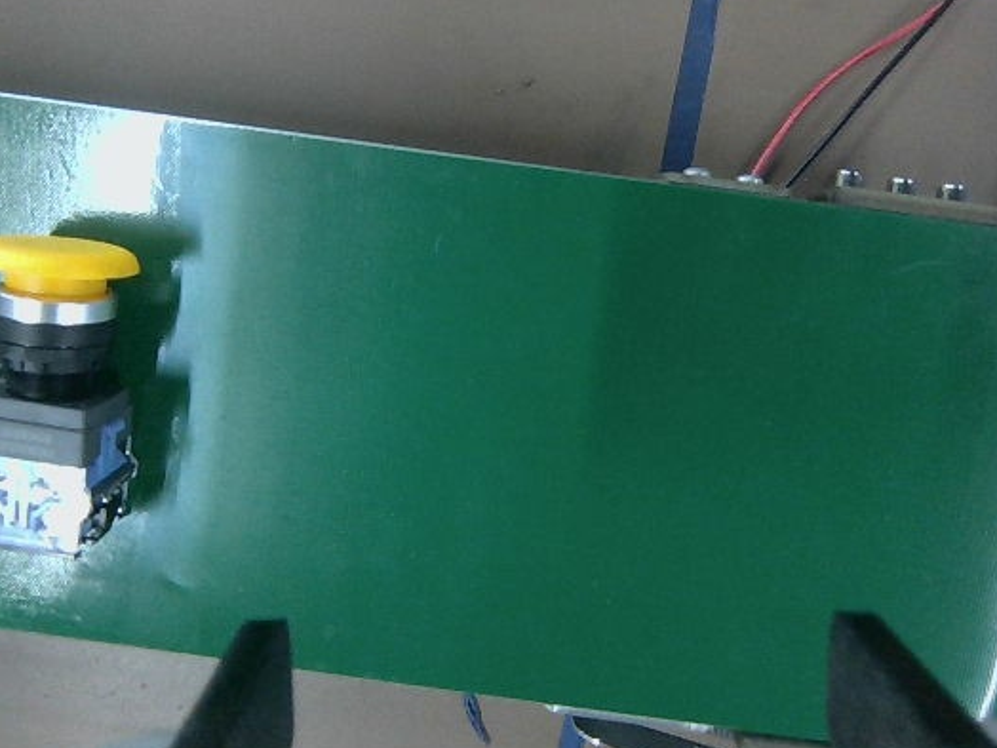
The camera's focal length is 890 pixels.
So is the yellow-capped button left of the fingers, or right of them?
Left
Distance from the jaw tips to the yellow-capped button along the approach axis (millimetres)?
69 mm
In the gripper's frame of reference, is the yellow-capped button up or down from the jaws' axis, and how much (millimetres)?
Up by 64 mm
